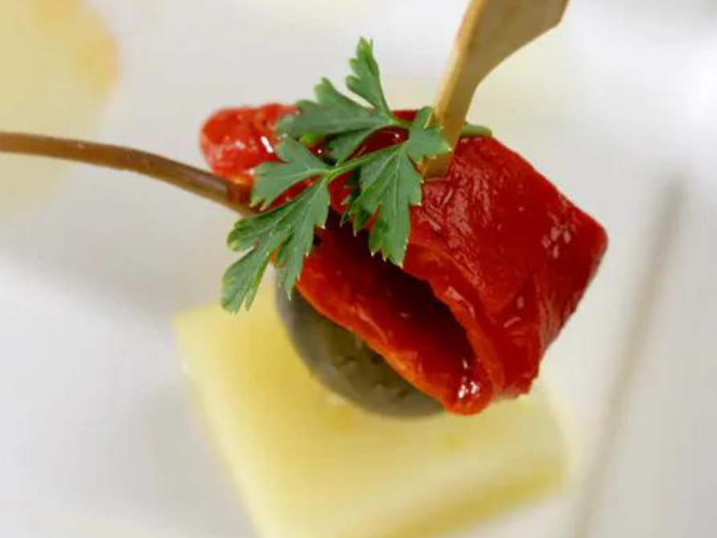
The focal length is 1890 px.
What distance is the green olive from the camera at?
Answer: The z-distance from the camera to the green olive is 20.3 cm.
is the roasted red pepper over 1 cm wide
Reply YES or NO.
Answer: YES
Between the roasted red pepper at (449, 268) and the pale yellow cheese slice at (350, 452), what's the distance?
Answer: A straight line from the roasted red pepper at (449, 268) to the pale yellow cheese slice at (350, 452) would be 4.3 cm long.
Based on this photo, what's the distance between the green olive at (349, 364) and the parsley sprig at (366, 181)?
Answer: As the crow flies, the green olive at (349, 364) to the parsley sprig at (366, 181) is 3.6 cm.
